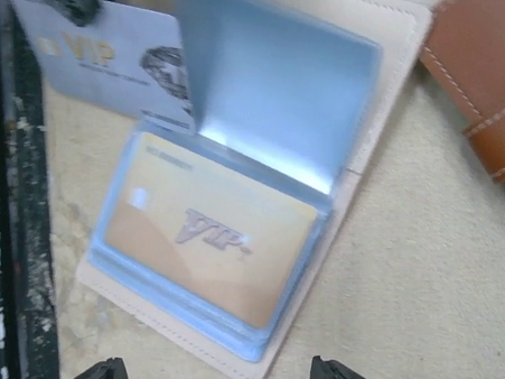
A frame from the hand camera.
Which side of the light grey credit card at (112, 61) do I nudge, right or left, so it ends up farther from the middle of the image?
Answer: Right
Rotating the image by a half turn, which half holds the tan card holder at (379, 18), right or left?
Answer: Left
